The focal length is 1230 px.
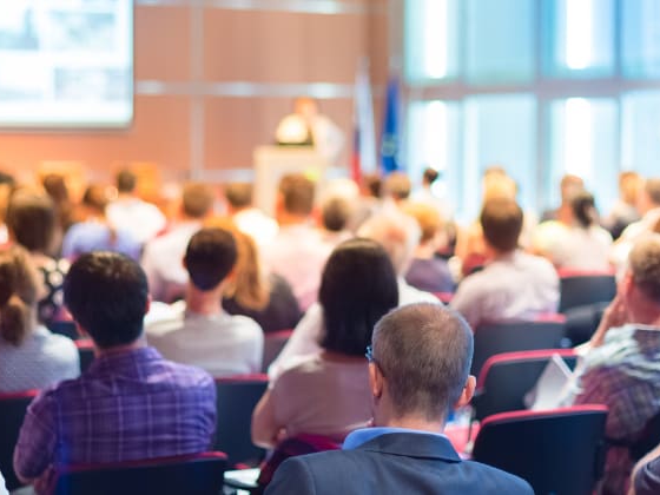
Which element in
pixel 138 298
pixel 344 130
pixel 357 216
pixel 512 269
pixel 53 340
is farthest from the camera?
pixel 344 130

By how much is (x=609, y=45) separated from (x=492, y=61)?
77.0 inches

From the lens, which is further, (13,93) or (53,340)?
(13,93)

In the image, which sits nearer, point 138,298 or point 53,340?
point 138,298

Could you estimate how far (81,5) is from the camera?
12930 mm

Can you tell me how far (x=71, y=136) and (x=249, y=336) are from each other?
8.98 m

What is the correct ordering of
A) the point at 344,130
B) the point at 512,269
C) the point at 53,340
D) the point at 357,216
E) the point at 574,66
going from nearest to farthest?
the point at 53,340, the point at 512,269, the point at 357,216, the point at 574,66, the point at 344,130

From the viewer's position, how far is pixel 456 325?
2296 mm

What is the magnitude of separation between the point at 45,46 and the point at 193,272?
8.87 m

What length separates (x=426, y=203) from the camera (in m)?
8.10

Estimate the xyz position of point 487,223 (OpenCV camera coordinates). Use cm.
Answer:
(75, -11, 586)

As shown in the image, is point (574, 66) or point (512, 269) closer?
point (512, 269)

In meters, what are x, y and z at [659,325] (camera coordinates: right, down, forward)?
(1.03, 0.25, 3.89)

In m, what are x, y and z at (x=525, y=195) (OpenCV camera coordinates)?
(2.10, -0.56, 13.29)

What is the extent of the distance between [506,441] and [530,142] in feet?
32.7

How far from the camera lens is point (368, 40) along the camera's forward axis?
15171 mm

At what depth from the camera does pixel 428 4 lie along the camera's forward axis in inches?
582

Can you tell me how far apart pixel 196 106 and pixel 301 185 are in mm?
7270

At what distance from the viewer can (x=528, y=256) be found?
19.8 feet

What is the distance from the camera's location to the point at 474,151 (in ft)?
46.6

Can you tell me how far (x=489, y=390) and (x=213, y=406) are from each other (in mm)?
1588

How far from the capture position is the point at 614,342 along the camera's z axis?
12.8ft

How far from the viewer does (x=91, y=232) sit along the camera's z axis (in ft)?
25.6
